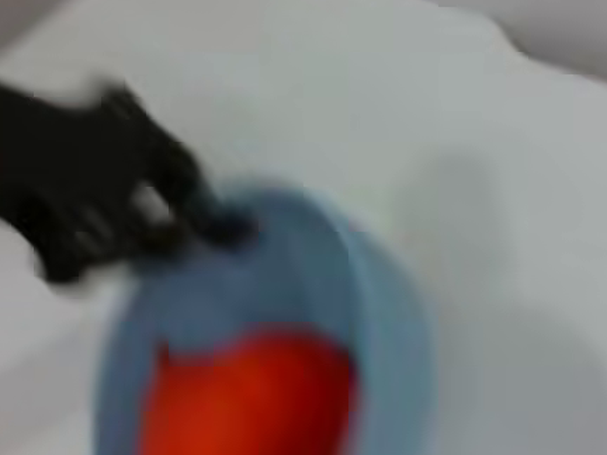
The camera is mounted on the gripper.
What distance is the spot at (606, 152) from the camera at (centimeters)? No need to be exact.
46cm

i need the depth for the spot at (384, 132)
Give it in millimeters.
532mm

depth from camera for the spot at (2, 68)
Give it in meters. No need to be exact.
0.76m

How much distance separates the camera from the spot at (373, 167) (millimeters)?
516mm

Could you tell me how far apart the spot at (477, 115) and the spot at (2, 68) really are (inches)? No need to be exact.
18in

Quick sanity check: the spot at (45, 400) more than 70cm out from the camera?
no

